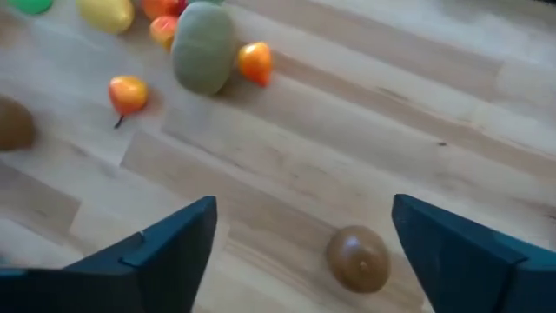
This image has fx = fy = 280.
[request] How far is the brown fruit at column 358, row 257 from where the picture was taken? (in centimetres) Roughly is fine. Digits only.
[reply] 20
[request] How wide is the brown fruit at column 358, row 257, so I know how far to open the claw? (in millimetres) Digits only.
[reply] 50
